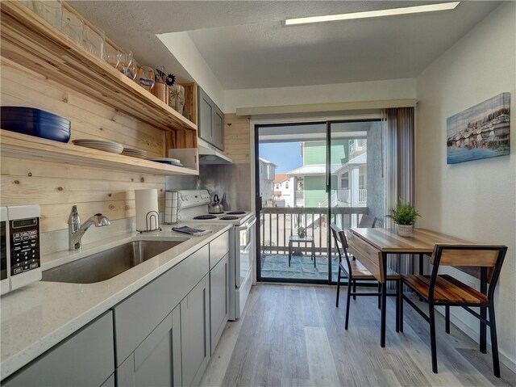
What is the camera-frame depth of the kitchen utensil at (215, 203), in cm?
291.4
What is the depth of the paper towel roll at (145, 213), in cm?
171.3
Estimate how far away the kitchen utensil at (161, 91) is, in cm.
158.8
